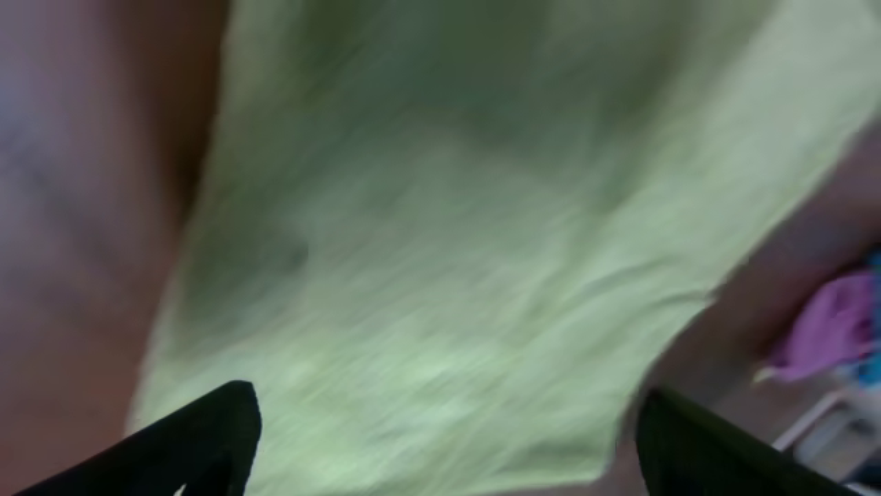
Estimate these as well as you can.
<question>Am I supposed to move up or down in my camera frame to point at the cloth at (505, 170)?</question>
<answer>Nudge it up.</answer>
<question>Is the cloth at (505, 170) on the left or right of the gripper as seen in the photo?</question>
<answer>Should be right.</answer>
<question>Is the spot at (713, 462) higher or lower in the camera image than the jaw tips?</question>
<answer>In the camera image, the spot at (713, 462) appears lower than the jaw tips.</answer>
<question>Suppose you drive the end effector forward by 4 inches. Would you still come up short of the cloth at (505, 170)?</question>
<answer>No</answer>
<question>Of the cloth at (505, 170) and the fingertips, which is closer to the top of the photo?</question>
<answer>The cloth at (505, 170) is closer to the top edge than the fingertips.</answer>
